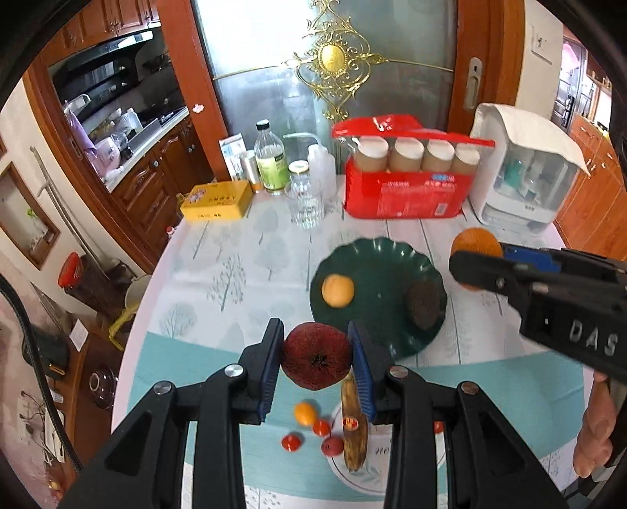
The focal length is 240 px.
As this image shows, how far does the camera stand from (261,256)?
1.651ft

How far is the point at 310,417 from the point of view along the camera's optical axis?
29.7 cm

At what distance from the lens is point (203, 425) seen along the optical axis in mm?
50

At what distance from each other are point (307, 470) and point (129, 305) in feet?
4.480

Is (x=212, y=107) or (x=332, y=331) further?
(x=212, y=107)

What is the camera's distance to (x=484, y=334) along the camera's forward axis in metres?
0.349

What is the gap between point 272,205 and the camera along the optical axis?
596mm

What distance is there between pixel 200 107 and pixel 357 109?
41.8cm

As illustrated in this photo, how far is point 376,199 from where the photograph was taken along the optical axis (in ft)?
1.538

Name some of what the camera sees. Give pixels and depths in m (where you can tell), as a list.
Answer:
- glass jar [304, 196]
- lychee-like red fruit [332, 445]: 0.267 m
- white appliance [525, 172]
- yellow box [218, 200]: 0.563 m
- dark green scalloped plate [380, 274]: 0.440 m
- yellow-orange fruit [338, 290]: 0.384 m

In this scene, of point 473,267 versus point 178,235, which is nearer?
point 473,267

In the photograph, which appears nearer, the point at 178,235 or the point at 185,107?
the point at 178,235

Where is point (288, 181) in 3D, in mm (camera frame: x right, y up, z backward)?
(-62, 216, -596)

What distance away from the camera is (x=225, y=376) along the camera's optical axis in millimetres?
72

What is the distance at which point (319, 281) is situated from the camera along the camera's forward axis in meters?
0.428

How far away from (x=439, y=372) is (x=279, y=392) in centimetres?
26.3

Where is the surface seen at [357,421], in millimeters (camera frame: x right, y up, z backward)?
(63, -215, -278)

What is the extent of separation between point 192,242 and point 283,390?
1.375 feet
